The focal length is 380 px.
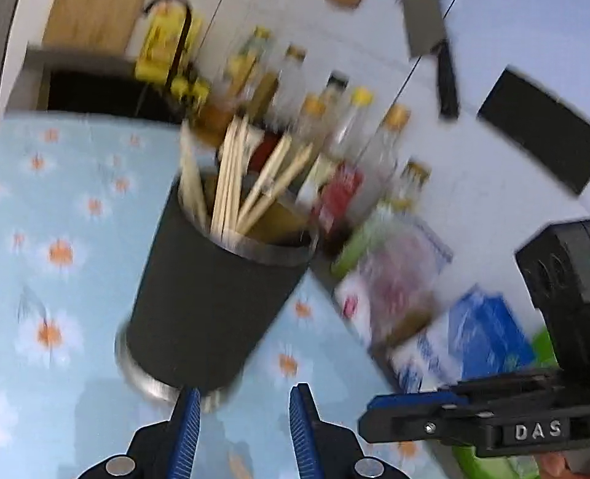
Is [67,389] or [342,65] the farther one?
[342,65]

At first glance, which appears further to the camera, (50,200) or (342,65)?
(342,65)

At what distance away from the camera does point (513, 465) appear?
1.062 feet

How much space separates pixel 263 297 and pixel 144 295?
0.286 feet

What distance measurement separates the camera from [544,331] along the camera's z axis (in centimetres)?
35.8

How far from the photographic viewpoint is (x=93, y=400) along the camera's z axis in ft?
0.782

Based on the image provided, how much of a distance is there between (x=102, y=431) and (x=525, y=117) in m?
0.551

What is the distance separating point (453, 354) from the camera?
0.393m

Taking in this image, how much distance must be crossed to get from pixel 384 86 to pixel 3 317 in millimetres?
597

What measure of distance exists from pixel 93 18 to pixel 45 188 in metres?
0.756

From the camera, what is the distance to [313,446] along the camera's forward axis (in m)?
0.084

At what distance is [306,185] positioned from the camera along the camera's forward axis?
1.963 feet

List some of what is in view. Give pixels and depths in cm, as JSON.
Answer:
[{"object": "black cylindrical holder", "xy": [211, 298], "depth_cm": 22.1}, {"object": "daisy-print tablecloth", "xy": [48, 272], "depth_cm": 31.2}, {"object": "cleaver", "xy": [426, 26], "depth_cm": 49.3}]

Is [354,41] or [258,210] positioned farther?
[354,41]

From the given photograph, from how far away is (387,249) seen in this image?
0.467 meters

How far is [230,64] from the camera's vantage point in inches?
29.00

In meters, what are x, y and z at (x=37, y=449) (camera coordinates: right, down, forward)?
(-0.174, 0.138, 0.184)

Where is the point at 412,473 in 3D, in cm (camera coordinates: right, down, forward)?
(12.9, 23.2, 32.4)
